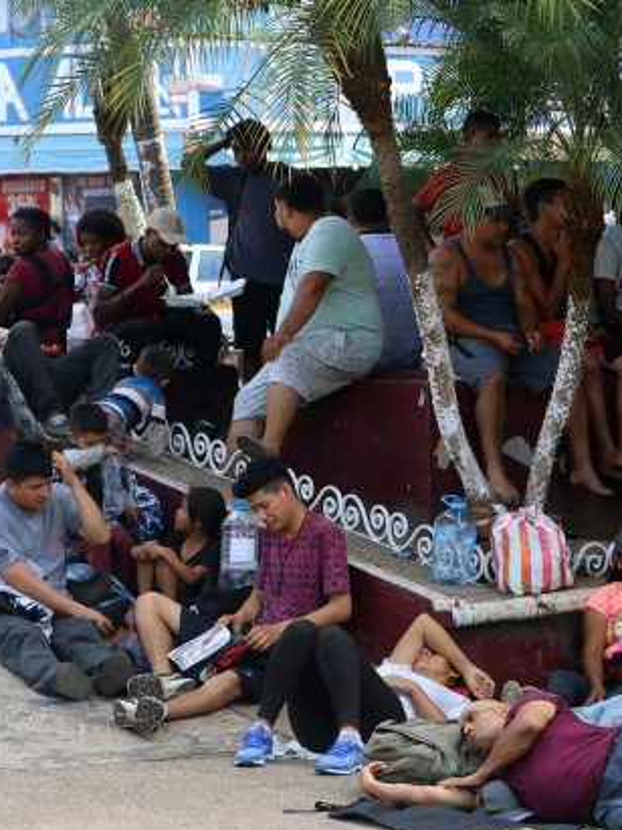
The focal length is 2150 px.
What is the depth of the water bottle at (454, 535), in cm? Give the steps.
Opposite edges: (454, 495), (454, 586)
True size ≈ 39.6 cm
Apparent size = 586 - 495 = 91 px
Distance from the camera = focal length * true size / apparent size = 2150 * 39.6 / 91 = 935.6 cm
